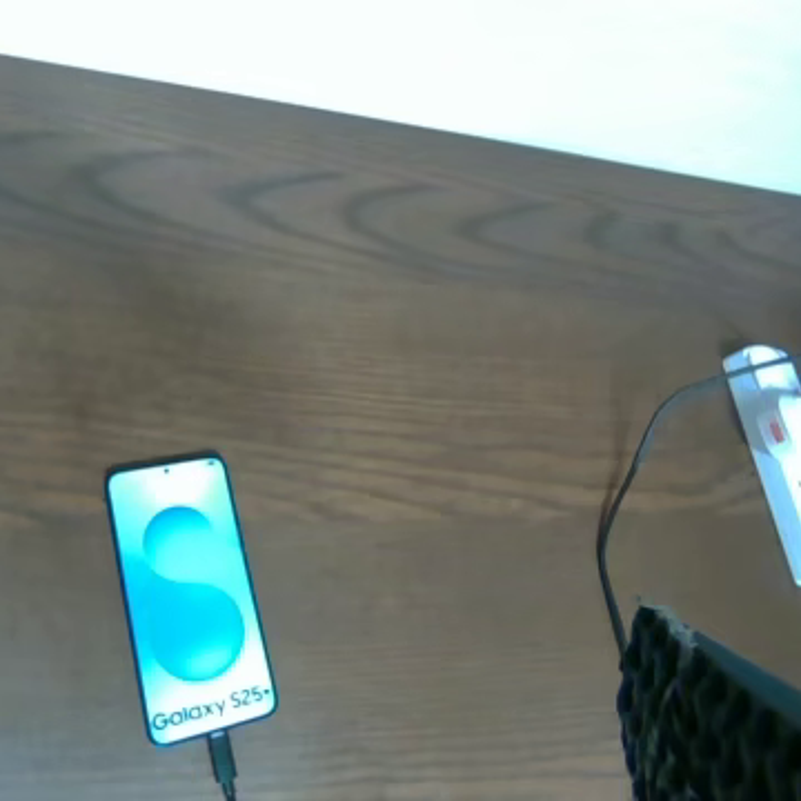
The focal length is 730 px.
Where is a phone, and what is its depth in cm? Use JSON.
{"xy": [192, 608], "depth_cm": 42.3}
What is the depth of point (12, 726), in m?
0.382
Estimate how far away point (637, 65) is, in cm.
60.3
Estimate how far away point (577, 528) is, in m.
0.537
